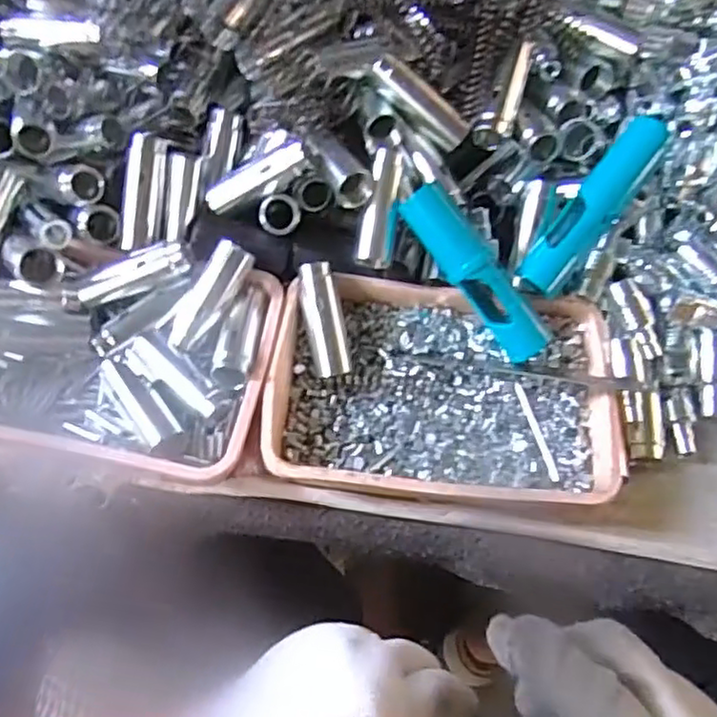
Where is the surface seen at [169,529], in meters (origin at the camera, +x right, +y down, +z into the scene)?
(-0.114, 0.103, 0.403)

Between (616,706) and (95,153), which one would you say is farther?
(95,153)

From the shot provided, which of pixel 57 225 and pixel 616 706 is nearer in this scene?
pixel 616 706

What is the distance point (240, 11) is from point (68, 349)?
0.755ft

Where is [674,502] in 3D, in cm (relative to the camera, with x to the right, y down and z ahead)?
(19.3, 8.8, 41.0)

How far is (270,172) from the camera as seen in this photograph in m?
0.403

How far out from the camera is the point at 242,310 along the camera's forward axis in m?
0.417

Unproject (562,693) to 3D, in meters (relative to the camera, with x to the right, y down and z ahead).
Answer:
(0.069, 0.114, 0.229)

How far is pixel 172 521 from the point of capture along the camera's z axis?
399 millimetres

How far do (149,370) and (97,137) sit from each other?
151 mm

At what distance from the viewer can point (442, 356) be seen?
0.427 metres

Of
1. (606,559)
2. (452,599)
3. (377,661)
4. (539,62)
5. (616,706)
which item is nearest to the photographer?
(616,706)

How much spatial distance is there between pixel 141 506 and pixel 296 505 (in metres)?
0.091

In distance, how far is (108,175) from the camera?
41.8 cm

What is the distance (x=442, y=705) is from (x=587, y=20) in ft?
1.331

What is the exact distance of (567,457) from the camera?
39.8 centimetres

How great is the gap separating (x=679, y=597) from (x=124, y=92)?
46.2 cm

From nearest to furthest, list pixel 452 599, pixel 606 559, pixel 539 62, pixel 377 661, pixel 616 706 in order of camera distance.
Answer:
pixel 616 706 → pixel 377 661 → pixel 606 559 → pixel 539 62 → pixel 452 599

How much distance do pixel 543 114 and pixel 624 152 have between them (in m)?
0.059

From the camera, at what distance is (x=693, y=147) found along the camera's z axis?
0.425 meters

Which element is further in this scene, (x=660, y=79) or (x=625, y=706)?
(x=660, y=79)

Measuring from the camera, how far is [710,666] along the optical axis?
512mm

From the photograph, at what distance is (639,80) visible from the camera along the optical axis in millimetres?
448
